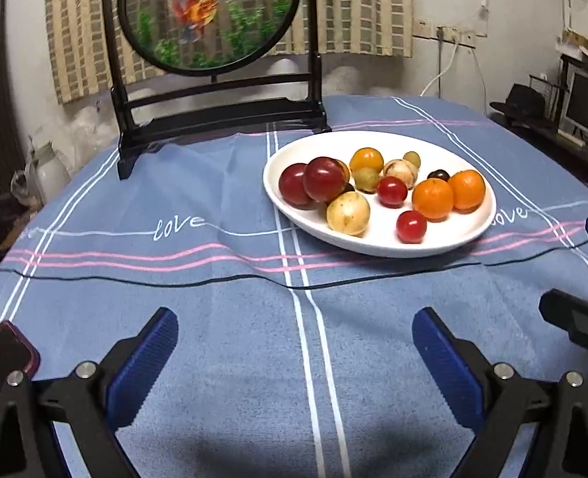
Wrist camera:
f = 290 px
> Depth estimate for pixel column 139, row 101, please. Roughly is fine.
40 cm
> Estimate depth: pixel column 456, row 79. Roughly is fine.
101 cm
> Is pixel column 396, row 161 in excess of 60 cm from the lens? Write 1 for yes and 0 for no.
0
